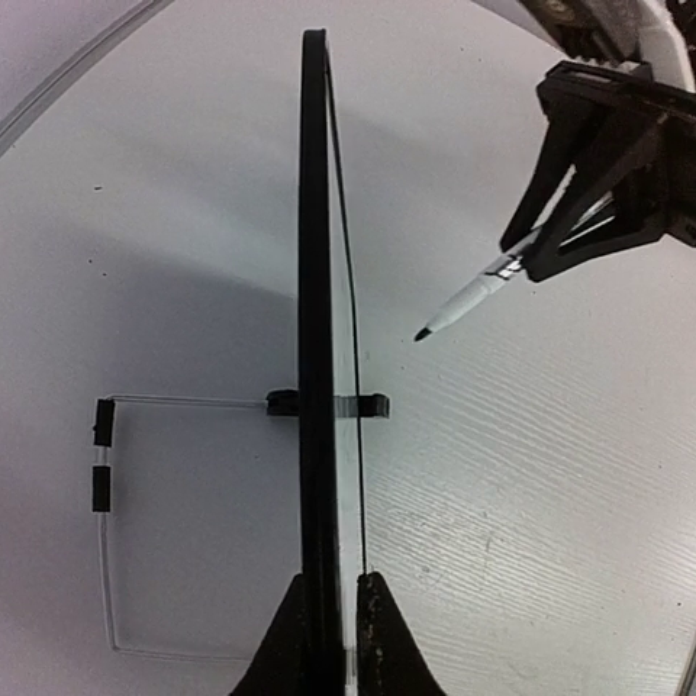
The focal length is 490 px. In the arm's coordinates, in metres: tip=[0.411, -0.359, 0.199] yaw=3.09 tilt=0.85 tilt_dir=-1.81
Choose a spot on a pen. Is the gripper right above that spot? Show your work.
Pen: at (506, 267)
Going straight down, the gripper lands at: (276, 550)
Offset right in the image ≈ 0.077 m
Offset up in the image ≈ 0.112 m
Image right, in the arm's axes = (cos(yaw), sin(yaw)) = (cos(3.09), sin(3.09)) = (-0.999, 0.052)
Image up, in the arm's axes = (-sin(yaw), cos(yaw)) = (-0.052, -0.999)
Move = offset right × image right + offset up × image up = 0.077 × (-0.999, 0.052) + 0.112 × (-0.052, -0.999) = (-0.083, -0.108) m
New position = tip + move = (0.411, -0.359) + (-0.083, -0.108) = (0.328, -0.467) m
Length of the move = √((-0.083)² + (-0.108)²) = 0.136 m
Lined up (within 0.02 m)? 0.136 ≥ 0.02, so no
